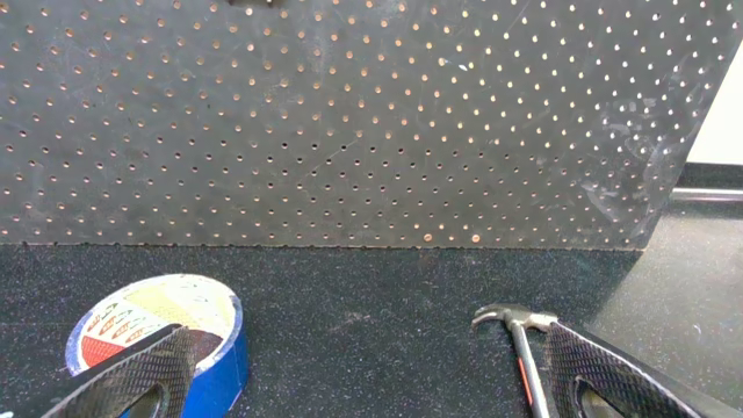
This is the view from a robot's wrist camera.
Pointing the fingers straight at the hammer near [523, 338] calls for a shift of 11.3 cm to the right and 14.5 cm down.
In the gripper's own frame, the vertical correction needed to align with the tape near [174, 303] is 10.2 cm down.
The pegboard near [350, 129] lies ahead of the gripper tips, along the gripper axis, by 24.8 cm.
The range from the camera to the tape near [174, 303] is 25.6 cm.
